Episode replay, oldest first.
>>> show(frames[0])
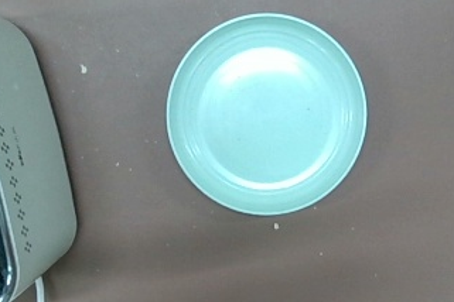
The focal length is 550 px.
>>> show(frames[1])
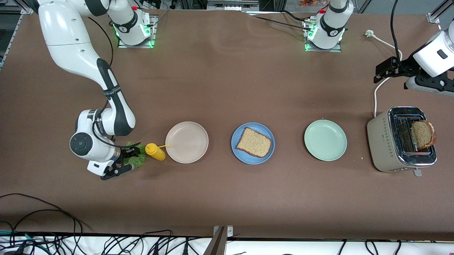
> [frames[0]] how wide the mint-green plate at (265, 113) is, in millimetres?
200 millimeters
